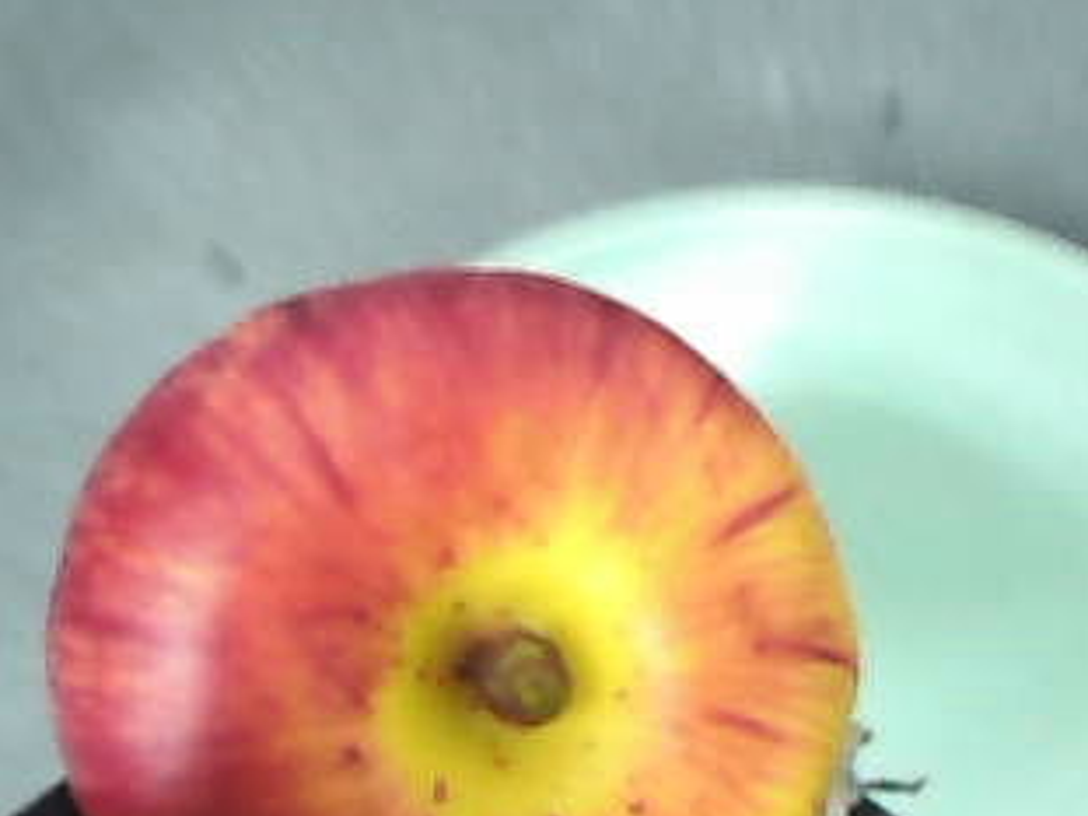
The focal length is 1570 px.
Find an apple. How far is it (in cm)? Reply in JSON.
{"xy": [456, 632], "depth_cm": 11.1}
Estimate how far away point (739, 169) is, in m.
0.277
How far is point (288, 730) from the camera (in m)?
0.109
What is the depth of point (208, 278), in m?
0.286
